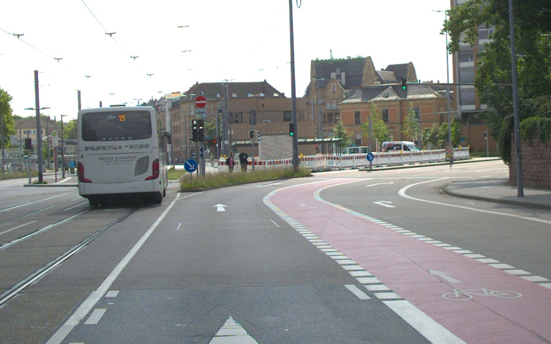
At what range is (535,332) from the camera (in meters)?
8.76

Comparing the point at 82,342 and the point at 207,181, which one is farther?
the point at 207,181

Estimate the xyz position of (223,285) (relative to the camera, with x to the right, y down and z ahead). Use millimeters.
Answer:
(-614, 1333, 12611)

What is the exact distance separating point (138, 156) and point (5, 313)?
2283 centimetres

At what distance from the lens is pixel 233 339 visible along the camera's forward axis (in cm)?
879

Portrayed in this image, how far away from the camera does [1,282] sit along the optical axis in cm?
1354

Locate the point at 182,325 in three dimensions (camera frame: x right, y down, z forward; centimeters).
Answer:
(-83, 135, 949)

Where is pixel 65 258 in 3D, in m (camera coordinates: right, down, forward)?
(-3.27, 1.34, 16.69)

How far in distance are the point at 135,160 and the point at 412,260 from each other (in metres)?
19.7

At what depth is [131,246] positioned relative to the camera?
61.0 feet

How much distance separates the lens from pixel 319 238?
19313 millimetres

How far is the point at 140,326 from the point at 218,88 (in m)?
42.4

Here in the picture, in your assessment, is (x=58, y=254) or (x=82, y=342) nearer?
(x=82, y=342)

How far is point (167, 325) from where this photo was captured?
9.69 m

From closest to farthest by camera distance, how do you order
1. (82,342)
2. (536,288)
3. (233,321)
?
1. (82,342)
2. (233,321)
3. (536,288)

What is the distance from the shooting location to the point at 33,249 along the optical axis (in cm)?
1862

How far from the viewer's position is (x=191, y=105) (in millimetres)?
51609

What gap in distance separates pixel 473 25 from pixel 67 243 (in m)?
42.5

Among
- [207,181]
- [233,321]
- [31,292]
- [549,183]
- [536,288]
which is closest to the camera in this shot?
[233,321]

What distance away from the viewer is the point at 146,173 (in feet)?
110

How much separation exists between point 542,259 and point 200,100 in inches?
1495

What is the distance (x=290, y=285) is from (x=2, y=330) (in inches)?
153

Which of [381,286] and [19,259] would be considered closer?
[381,286]
